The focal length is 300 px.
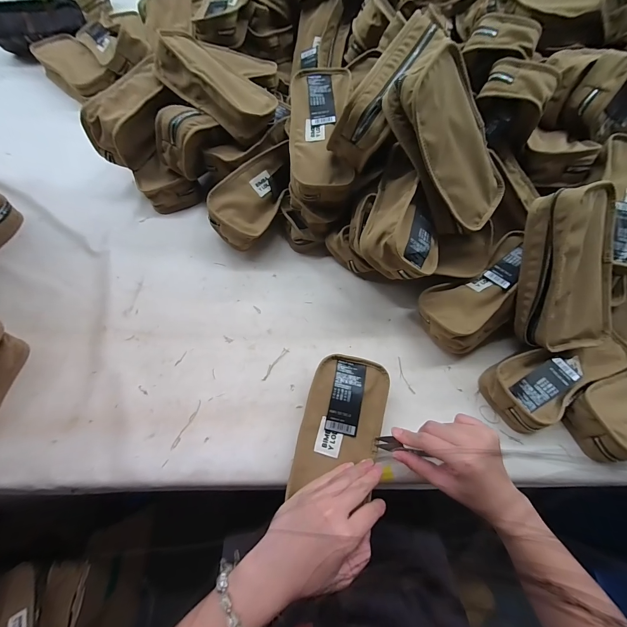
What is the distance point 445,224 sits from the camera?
382 millimetres

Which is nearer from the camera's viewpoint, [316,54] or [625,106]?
[625,106]

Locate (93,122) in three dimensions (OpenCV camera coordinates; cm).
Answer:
(-30.9, -26.8, 42.1)

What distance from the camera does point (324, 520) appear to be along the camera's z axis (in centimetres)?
26.8

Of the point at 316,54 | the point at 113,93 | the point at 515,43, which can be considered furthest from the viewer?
the point at 316,54

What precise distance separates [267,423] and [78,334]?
0.289m

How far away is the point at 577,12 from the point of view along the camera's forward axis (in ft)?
1.754

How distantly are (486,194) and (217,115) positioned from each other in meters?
0.403

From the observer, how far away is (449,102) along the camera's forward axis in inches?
12.43

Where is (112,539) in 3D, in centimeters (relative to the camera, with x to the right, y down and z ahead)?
(-46.4, 52.2, 69.1)

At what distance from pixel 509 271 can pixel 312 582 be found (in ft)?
1.357

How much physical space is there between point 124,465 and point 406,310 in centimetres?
41.6

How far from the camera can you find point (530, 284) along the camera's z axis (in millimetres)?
368

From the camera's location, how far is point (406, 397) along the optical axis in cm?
39.5

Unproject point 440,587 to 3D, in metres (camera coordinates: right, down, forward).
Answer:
(0.184, 0.397, 0.434)

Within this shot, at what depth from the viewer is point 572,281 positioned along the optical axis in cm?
34.7

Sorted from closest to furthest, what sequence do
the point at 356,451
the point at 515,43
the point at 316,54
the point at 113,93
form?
the point at 356,451 < the point at 515,43 < the point at 113,93 < the point at 316,54

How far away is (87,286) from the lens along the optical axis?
0.447 meters

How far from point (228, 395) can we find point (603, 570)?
1045mm

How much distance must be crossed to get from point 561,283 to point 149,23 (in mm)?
900

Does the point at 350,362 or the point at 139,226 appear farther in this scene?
the point at 139,226

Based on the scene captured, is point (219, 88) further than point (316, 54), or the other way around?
point (316, 54)

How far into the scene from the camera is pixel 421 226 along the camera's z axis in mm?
359
